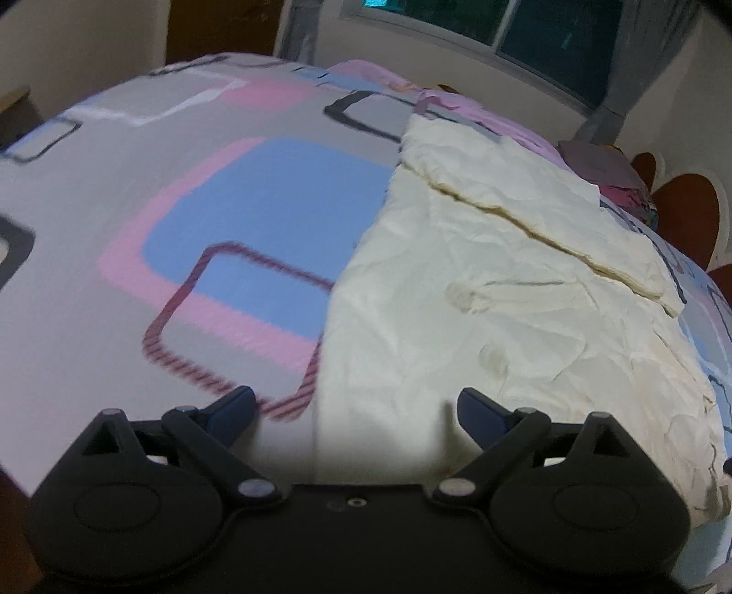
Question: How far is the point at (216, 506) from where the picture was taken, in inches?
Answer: 2.0 in

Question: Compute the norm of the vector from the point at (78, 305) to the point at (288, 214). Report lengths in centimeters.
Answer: 17.1 cm

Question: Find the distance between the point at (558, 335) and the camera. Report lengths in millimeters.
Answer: 220 mm

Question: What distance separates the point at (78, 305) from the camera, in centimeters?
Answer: 15.8 cm

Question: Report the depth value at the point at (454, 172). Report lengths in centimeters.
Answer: 35.0 cm

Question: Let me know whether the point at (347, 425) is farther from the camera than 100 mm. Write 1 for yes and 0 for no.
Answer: 1

